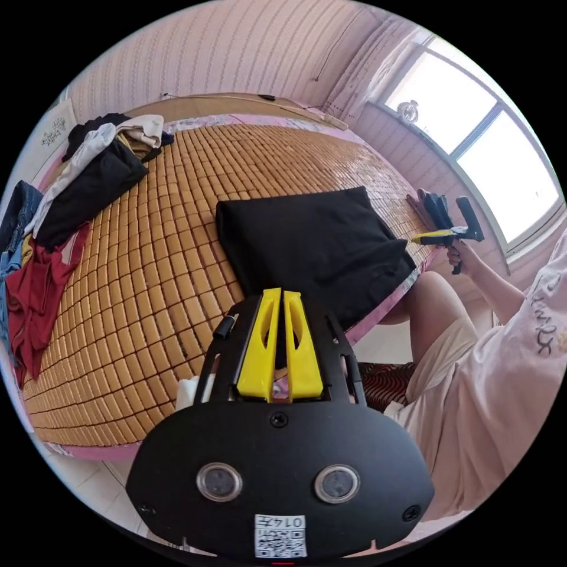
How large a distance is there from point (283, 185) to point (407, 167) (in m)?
1.870

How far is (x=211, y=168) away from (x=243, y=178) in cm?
10.9

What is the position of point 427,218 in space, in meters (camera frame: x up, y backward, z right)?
(0.399, -0.680, 0.805)

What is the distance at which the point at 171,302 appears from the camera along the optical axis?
0.800ft

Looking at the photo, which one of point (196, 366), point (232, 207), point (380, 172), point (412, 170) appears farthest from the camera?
point (412, 170)

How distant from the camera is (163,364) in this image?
0.207m

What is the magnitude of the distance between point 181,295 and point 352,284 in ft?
1.165

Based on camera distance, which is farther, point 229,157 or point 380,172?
point 380,172

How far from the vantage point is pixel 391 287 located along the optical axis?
41.3 centimetres

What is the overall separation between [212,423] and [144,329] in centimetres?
27.0

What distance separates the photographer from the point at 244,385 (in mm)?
61

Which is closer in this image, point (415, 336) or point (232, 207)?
point (232, 207)

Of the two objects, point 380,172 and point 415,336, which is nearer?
point 415,336

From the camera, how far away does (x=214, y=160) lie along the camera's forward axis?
0.396 m

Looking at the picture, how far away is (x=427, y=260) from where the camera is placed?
587mm

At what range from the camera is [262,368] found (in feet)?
0.225

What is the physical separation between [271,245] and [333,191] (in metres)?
0.348

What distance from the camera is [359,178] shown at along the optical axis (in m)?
0.623

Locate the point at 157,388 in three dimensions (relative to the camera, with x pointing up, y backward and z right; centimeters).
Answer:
(-15.6, -18.9, -20.3)

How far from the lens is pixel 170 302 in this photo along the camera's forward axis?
9.59 inches

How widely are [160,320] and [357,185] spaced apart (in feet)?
2.597

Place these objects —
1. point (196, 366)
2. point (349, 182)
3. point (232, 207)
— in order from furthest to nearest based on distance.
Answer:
point (349, 182), point (232, 207), point (196, 366)

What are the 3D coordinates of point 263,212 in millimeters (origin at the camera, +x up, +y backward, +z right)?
(179, -363, -52)
